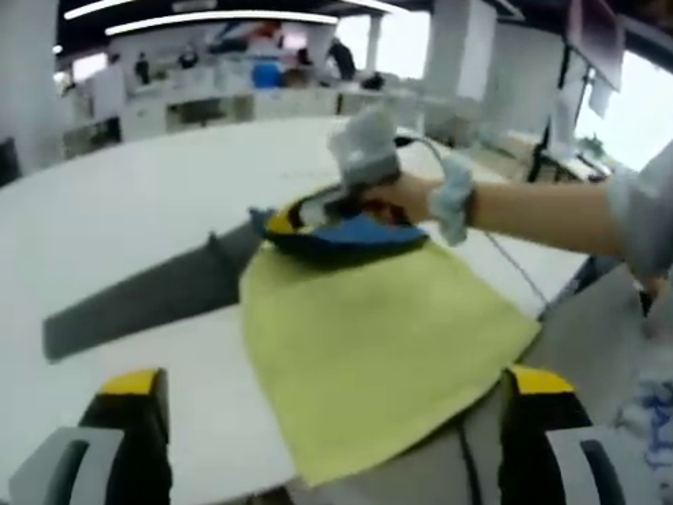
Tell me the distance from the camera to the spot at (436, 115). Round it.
3.19 m

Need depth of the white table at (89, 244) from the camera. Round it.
0.39 m

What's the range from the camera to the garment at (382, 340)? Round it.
0.32 m

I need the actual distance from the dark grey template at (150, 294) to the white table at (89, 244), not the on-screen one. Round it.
0.22 m

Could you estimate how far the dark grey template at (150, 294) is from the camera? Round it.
0.33 m

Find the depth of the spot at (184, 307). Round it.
0.33 m

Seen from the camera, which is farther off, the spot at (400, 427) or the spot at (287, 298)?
The spot at (287, 298)

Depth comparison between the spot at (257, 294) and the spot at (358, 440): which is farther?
The spot at (257, 294)

